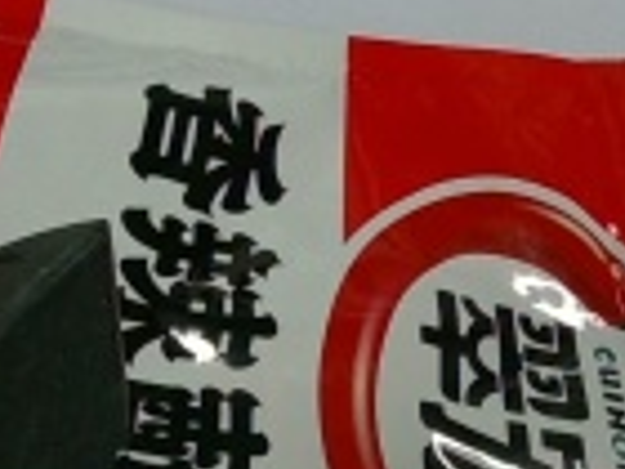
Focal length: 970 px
the red-and-white snack packet @ (386, 408) distance from viewpoint = 151 mm.
est. distance the surface at (354, 42) to the red-and-white snack packet @ (386, 408) = 81 mm.
estimated depth of the surface at (354, 42) = 197 mm.
farther object (the surface at (341, 158) | the surface at (234, 466)) = The surface at (341, 158).
the surface at (225, 207) observed depth = 167 mm.
range to the surface at (100, 238) = 96 mm.
the surface at (234, 453) range from camera = 144 mm.
spatial distance the surface at (234, 453) to the surface at (234, 466) = 2 mm.
